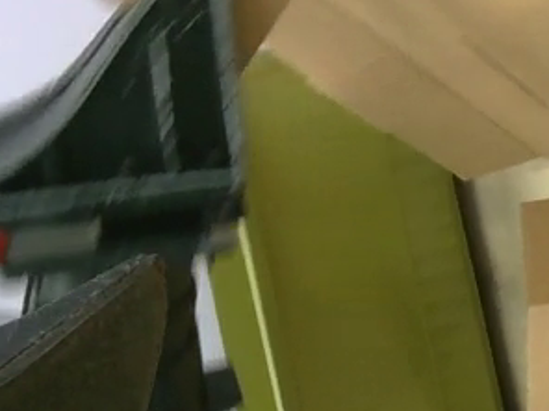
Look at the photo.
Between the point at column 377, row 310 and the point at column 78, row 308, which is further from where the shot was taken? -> The point at column 377, row 310, it's more distant.
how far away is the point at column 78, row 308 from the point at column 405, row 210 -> That's roughly 15.3 in.
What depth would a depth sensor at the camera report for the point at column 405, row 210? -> 19.1 in from the camera.
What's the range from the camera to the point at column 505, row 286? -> 19.0 in or so.
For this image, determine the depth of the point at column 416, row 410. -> It's roughly 18.6 in from the lens.
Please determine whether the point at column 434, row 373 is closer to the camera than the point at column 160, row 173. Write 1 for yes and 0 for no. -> 0
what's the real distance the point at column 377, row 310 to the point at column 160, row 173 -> I get 10.0 in.
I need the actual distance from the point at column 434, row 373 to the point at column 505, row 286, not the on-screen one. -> approx 3.0 in
